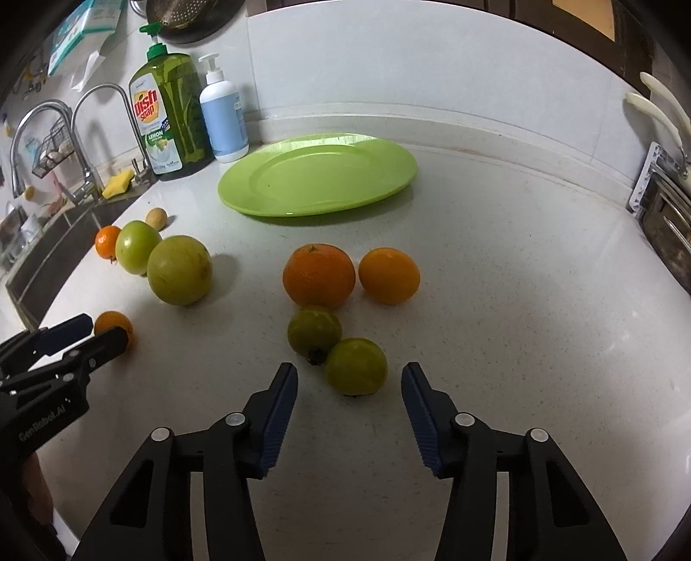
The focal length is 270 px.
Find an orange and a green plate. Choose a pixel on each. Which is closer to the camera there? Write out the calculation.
Orange: pixel (320, 271), depth ≈ 14.1 cm
Green plate: pixel (315, 174), depth ≈ 28.1 cm
Compare the depths: 14.1 < 28.1
Answer: orange
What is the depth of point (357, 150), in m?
0.310
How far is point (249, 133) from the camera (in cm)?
38.0
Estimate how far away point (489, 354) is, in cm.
14.0
